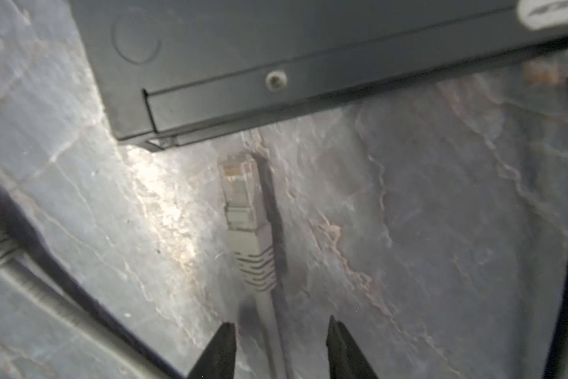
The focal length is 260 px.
Which way should I jog the tool to line it up with the oval sticker near (554,1), left or right? Tell me briefly.

Right.

How far must you still advance to be level with the oval sticker near (554,1)? Tell me briefly.

Roughly 1.8 centimeters.

